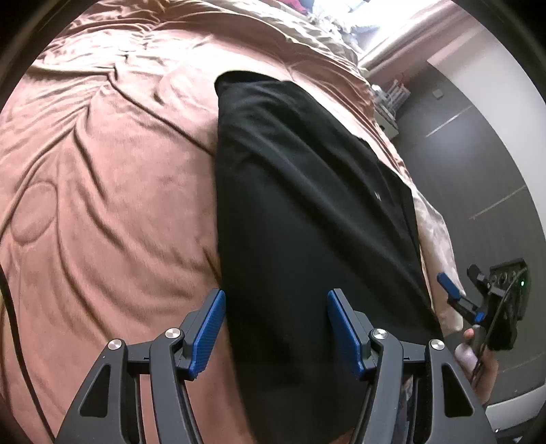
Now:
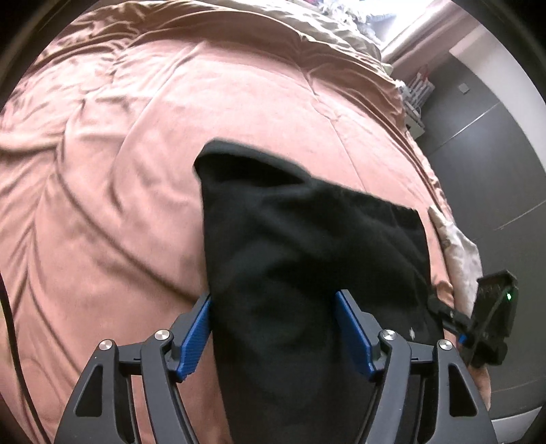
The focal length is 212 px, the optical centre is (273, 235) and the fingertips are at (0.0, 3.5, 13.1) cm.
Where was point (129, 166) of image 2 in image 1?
[168, 87]
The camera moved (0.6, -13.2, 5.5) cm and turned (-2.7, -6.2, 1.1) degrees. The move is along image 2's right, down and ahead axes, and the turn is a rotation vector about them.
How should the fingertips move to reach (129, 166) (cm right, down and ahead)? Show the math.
In image 1: (168, 87)
Lens distortion: too large to triangulate
Estimated depth ≈ 13.9 cm
Right of the camera ≈ -12.0 cm
Down from the camera ≈ -5.7 cm
Offset = (right, down, depth) − fingertips = (-12.0, -5.7, 13.9) − (0.0, 3.5, 13.1) = (-12.0, -9.2, 0.8) cm
Would closing now pinch that exact spot? no
